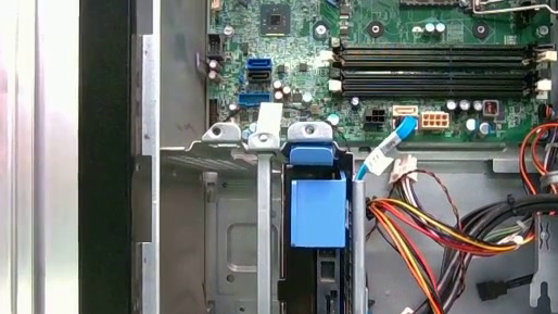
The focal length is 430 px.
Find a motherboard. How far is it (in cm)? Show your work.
Pixel: (351, 27)
Edges: (208, 36), (550, 36)
Size in pixels = 550 - 208 = 342 px
Physical size ≈ 24.2 cm
Distance from the camera = focal length × physical size / size in pixels = 430 × 24.2 / 342 = 30.4 cm
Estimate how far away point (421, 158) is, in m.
0.313
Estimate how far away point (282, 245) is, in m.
0.170
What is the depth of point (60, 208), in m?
0.329
